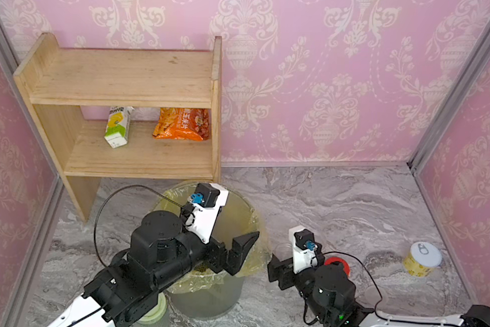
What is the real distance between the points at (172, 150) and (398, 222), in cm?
68.2
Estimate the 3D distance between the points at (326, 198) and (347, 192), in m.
0.079
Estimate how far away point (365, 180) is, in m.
1.197
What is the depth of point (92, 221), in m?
1.091
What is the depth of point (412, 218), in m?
1.100
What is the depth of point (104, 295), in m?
0.505
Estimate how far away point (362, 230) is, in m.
1.068
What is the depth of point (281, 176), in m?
1.202
